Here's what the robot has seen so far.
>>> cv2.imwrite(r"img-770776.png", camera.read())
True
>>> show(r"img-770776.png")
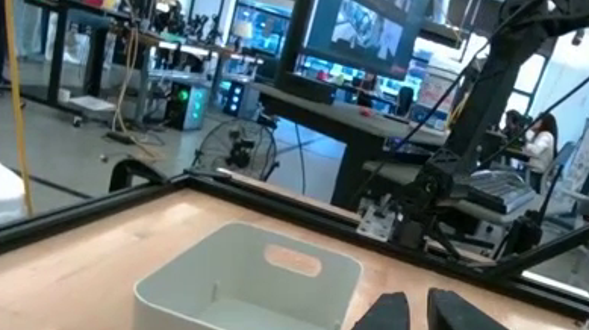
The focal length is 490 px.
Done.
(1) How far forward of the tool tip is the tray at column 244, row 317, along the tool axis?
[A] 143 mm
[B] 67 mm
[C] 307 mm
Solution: C
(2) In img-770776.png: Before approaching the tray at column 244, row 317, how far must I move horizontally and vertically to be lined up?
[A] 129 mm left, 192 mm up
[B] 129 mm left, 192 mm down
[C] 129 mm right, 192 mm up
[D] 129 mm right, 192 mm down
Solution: B
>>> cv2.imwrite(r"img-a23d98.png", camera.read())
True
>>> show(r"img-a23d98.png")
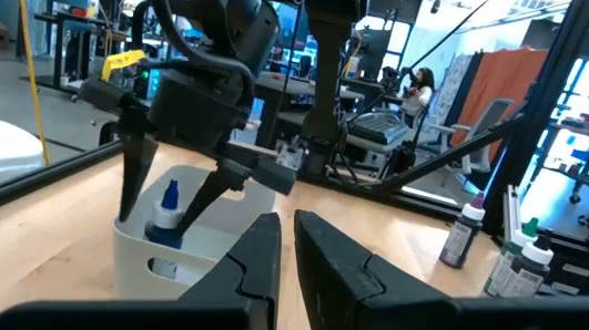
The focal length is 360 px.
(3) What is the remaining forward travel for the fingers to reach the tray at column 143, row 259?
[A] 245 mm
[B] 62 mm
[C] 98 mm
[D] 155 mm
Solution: D
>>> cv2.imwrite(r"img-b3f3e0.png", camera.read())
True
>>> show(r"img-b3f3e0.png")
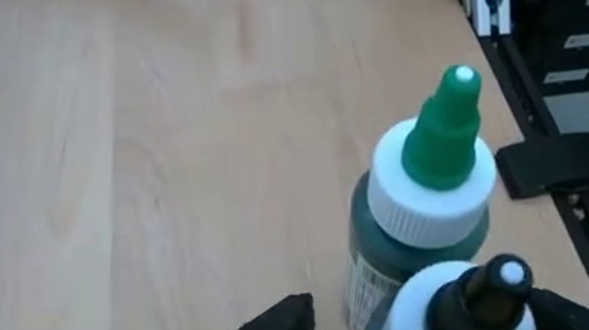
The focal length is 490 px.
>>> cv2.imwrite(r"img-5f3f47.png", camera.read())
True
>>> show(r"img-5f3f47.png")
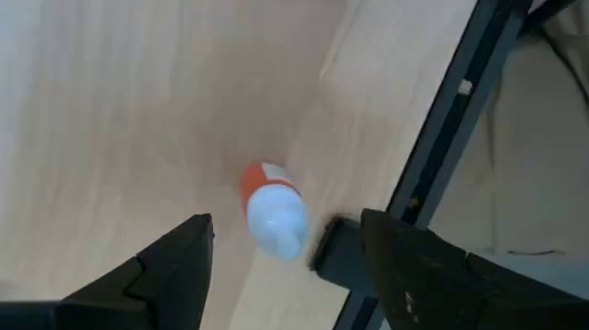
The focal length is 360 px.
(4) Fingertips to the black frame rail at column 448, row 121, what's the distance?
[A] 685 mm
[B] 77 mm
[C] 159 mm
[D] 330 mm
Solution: B
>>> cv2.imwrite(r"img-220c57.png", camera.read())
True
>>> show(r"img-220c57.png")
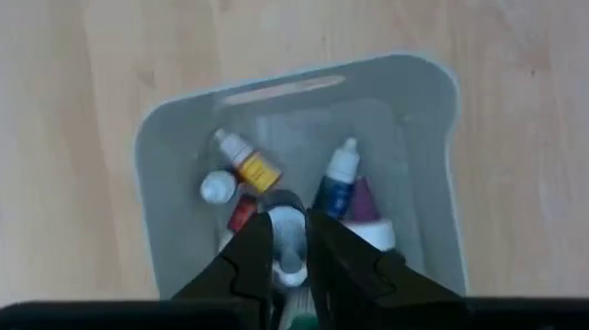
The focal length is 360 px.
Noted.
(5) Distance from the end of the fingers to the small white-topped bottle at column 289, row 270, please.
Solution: 15 mm.
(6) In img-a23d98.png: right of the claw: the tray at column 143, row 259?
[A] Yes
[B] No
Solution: B
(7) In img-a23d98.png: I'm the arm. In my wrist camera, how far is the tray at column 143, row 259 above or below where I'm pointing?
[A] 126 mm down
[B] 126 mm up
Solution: A
